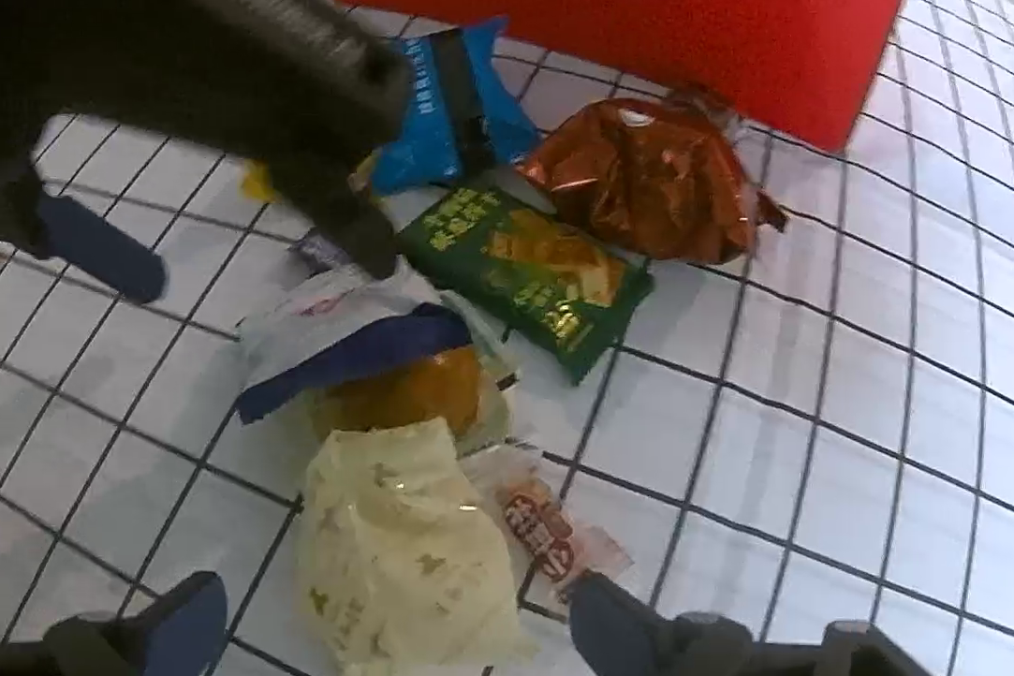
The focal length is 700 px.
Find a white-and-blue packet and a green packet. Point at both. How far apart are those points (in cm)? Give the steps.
White-and-blue packet: pixel (333, 321), depth ≈ 18.7 cm
Green packet: pixel (525, 260), depth ≈ 23.3 cm
Difference across the image ≈ 6.7 cm
Depth difference = 23.3 − 18.7 = 4.6 cm
Straight-line distance = √(difference across the image² + depth difference²) = √(6.7² + 4.6²) = 8.1 cm
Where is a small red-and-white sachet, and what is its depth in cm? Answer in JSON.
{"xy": [549, 524], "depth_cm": 19.5}
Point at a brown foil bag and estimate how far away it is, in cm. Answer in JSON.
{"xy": [652, 176], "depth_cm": 20.9}
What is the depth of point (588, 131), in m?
0.214
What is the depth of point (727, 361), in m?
0.222
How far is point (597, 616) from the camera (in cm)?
11.2
